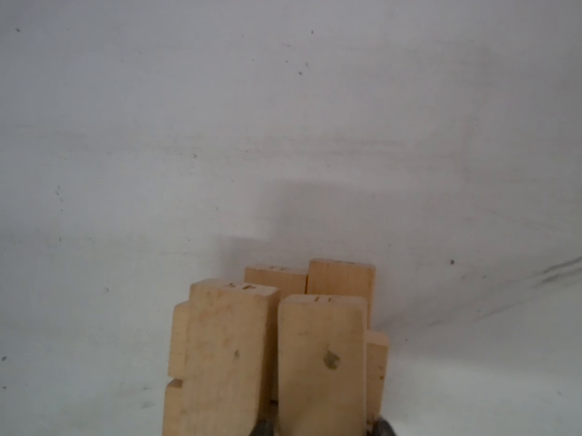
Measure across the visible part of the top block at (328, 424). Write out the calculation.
Real size ≈ 2.4 cm
Opposite edges: (278, 424), (365, 425)
Size in pixels = sqrt((365 - 278)^2 + (425 - 424)^2) = 87 px
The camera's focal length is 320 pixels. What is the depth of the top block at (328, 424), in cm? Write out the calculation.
Distance from the camera = focal length * real size / size in pixels = 320 * 2.4 / 87 = 8.8 cm
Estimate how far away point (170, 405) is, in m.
0.11
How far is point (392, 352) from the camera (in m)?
0.13
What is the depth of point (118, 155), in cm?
14.2
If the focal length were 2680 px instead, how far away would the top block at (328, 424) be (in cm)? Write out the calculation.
Distance from the camera = focal length * real size / size in pixels = 2680 * 2.4 / 87 = 73.9 cm
